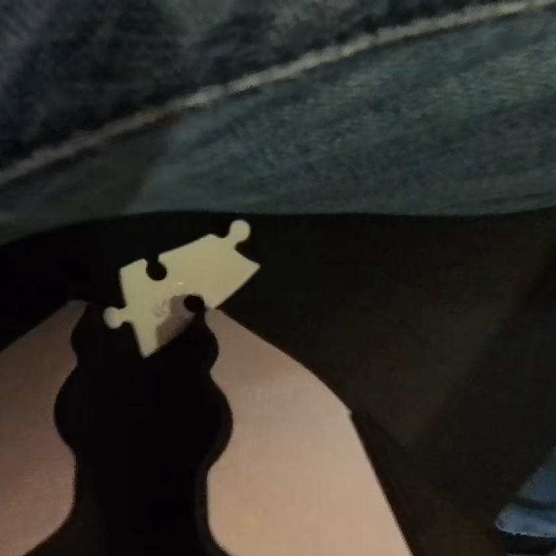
Query: What's the z-distance of pixel (363, 499) from the camera? Roughly is fine. Tell me briefly.
Result: Somewhere near 0.08 metres.
Query: Determine the distance from pixel (408, 249) to pixel (363, 499). Roughly is fine. Tell me briefly.
Result: Around 0.10 metres, point to point.
Query: How far is pixel (54, 441) away from pixel (236, 261)? Roughly is fine. Tell me briefly.
Result: roughly 0.08 metres
